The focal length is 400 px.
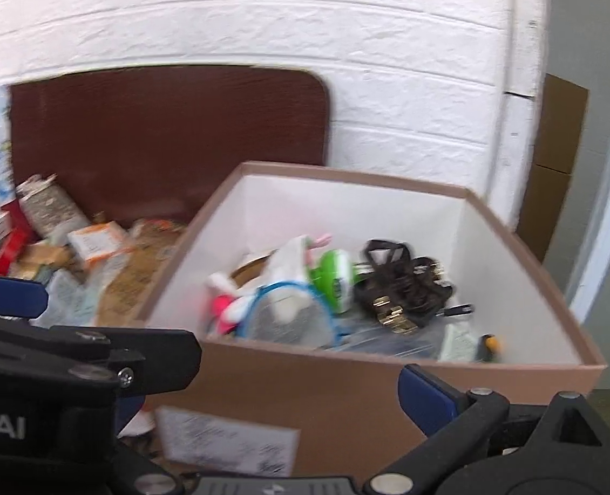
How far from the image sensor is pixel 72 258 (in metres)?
0.449

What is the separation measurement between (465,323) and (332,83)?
31.2 cm

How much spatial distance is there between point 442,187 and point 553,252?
126.2 centimetres

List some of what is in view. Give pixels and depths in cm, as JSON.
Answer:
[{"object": "wall", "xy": [220, 1], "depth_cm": 42.4}, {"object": "white label", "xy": [228, 439], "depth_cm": 20.8}, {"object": "box", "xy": [326, 388], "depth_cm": 18.1}]

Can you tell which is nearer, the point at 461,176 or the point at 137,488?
the point at 137,488

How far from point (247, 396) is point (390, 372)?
0.233ft

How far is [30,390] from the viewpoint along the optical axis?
4.8cm

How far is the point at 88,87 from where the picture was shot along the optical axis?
447 mm

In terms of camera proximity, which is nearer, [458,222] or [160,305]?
[160,305]

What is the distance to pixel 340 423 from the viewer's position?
0.193 m

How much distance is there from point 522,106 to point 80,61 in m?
0.589

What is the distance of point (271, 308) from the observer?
323 mm

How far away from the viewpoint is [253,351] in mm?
173

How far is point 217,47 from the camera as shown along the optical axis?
17.70 inches

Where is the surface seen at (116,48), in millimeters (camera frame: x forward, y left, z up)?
(458, 251, 278)

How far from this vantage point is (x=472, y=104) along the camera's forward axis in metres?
0.441

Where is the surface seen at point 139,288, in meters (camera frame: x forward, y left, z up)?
(0.332, 0.146, -0.035)

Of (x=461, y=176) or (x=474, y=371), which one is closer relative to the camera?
(x=474, y=371)
